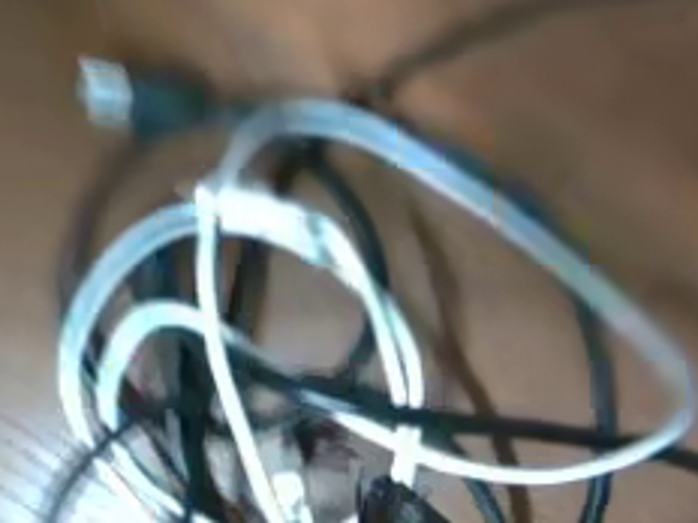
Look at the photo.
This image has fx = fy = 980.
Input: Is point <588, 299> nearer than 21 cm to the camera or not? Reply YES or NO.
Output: NO
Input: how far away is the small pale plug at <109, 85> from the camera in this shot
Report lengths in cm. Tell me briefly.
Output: Close to 27.4 cm.
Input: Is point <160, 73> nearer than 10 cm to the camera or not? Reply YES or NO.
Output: NO
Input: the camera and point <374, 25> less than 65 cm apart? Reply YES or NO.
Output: YES
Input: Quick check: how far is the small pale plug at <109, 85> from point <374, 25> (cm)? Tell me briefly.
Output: I'd say 7.6 cm.
